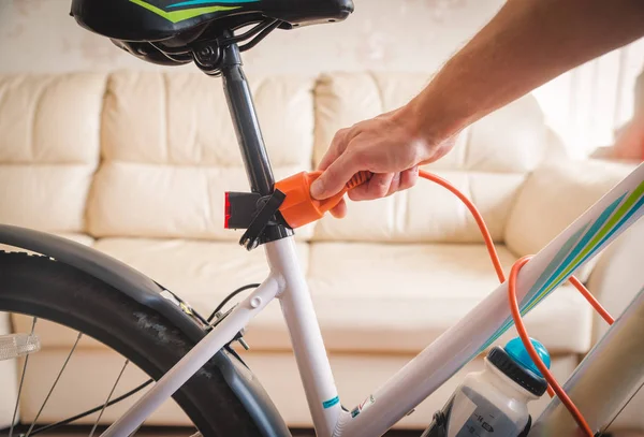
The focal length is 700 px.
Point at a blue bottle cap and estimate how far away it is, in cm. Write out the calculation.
Pixel: (524, 355)
Edge pixels: (506, 345), (550, 364)
Apparent size = sqrt((550 - 506)^2 + (364 - 345)^2) = 48 px
Physical size: about 5.4 cm
Distance = focal length * physical size / apparent size = 700 * 5.4 / 48 = 78.8 cm
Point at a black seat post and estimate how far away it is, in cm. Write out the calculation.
Pixel: (246, 122)
Edge pixels: (227, 46), (264, 194)
Apparent size = sqrt((264 - 227)^2 + (194 - 46)^2) = 153 px
Physical size: about 18.1 cm
Distance = focal length * physical size / apparent size = 700 * 18.1 / 153 = 82.8 cm
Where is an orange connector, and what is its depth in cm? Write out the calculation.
Pixel: (304, 201)
Edge pixels: (279, 207), (370, 176)
Apparent size = sqrt((370 - 279)^2 + (207 - 176)^2) = 96 px
Physical size: about 11.1 cm
Distance = focal length * physical size / apparent size = 700 * 11.1 / 96 = 80.9 cm
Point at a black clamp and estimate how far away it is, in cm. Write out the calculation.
Pixel: (262, 220)
Edge pixels: (245, 246), (280, 191)
Apparent size = sqrt((280 - 245)^2 + (246 - 191)^2) = 65 px
Physical size: about 7.6 cm
Distance = focal length * physical size / apparent size = 700 * 7.6 / 65 = 81.8 cm
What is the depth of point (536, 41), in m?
0.66
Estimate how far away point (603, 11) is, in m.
0.62
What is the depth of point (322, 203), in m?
0.81
